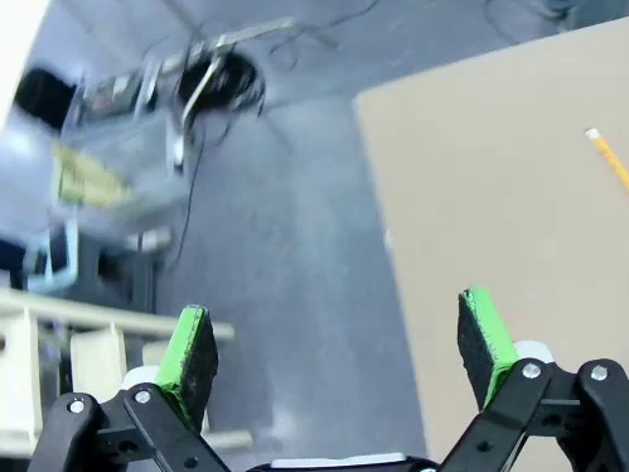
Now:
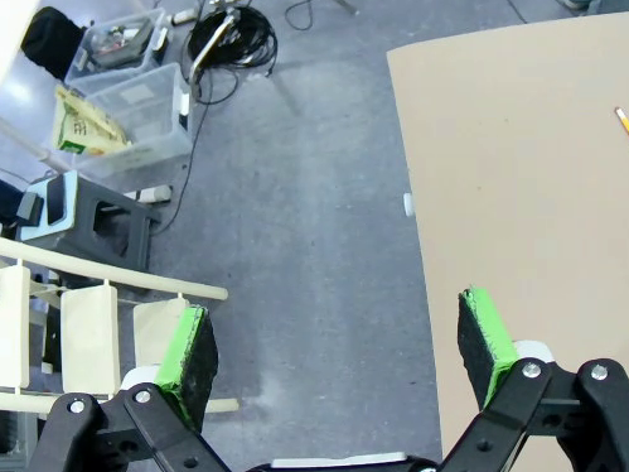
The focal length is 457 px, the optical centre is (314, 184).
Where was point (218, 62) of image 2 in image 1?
[208, 108]
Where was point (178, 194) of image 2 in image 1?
[179, 239]
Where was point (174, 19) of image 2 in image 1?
[161, 70]
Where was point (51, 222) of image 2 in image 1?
[55, 272]
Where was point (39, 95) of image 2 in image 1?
[37, 153]
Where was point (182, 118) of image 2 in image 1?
[177, 164]
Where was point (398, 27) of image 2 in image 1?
[381, 56]
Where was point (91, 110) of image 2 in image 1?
[88, 163]
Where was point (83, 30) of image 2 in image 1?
[74, 88]
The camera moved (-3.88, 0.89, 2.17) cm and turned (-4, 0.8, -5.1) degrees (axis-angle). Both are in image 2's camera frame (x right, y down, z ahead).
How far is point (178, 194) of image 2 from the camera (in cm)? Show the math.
Match in image 1: (179, 239)
Lens distortion: small
Without the rotation = (179, 239) rotated by (4, -0.8, 5.1) degrees = (170, 195)
Parallax in x = 170 - 178 = -8 px, too small to triangulate
Depth by eye ≈ 171.5 cm
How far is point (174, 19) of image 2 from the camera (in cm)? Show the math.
Match in image 1: (161, 70)
Lens distortion: too large to triangulate
Depth by eye ≈ 210.2 cm
